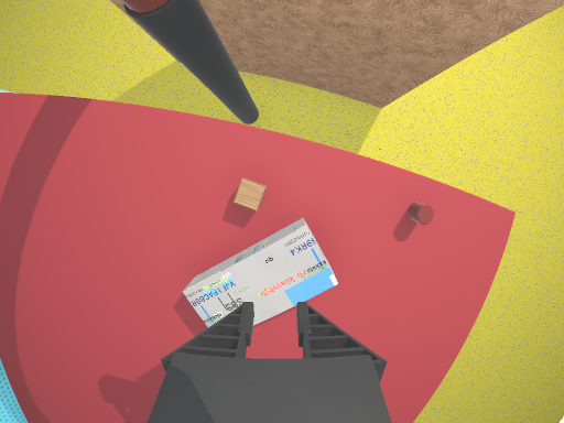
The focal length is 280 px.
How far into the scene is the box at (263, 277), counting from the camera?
10.8 in
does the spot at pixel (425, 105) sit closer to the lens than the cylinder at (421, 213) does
no
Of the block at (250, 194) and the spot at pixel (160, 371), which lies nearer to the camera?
the block at (250, 194)
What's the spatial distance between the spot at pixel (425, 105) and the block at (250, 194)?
48.3 in
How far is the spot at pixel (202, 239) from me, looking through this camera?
12.5 in
